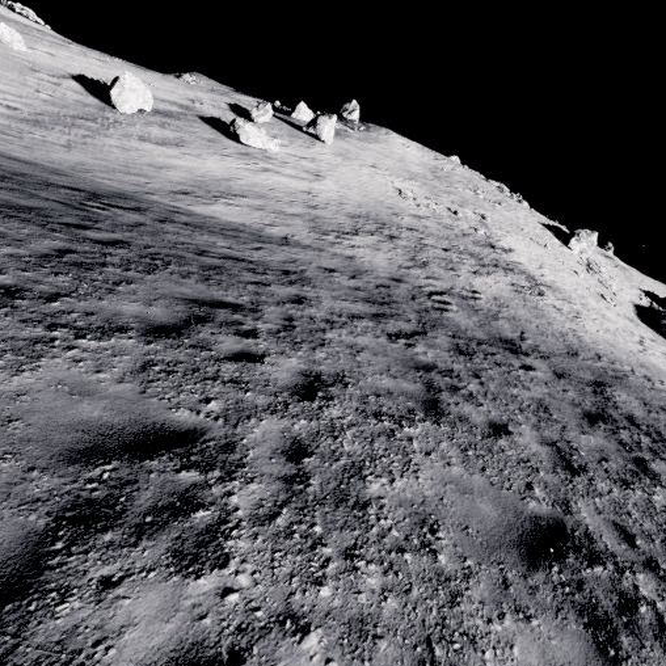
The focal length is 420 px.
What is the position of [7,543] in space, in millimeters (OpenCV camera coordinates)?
(-1905, 1227, 2376)

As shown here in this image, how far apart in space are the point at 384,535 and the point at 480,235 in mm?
36238

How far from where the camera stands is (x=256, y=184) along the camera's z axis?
22421mm

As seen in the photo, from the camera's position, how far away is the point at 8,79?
21.1 meters

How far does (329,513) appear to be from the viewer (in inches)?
143

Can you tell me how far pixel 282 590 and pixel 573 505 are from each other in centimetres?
423

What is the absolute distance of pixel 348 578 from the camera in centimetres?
308

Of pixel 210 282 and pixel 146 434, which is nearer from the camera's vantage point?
pixel 146 434

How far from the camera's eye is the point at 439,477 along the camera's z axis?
482cm

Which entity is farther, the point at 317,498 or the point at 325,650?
the point at 317,498

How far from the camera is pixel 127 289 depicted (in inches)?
260

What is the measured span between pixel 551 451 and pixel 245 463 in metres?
5.14

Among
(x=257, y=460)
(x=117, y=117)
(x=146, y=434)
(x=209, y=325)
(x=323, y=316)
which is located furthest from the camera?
(x=117, y=117)

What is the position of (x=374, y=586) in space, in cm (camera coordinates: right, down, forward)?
(30, 185, 311)

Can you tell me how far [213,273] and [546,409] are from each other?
24.5 feet

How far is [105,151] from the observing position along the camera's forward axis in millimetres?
18443

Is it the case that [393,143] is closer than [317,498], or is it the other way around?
[317,498]

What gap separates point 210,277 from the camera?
8.75m

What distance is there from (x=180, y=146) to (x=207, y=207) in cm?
978

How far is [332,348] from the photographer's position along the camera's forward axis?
24.5 feet

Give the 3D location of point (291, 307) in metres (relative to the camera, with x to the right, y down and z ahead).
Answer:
(-0.89, -0.55, 8.81)

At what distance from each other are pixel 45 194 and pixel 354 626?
1206cm

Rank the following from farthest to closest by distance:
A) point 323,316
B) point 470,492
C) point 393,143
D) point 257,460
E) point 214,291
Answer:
1. point 393,143
2. point 323,316
3. point 214,291
4. point 470,492
5. point 257,460
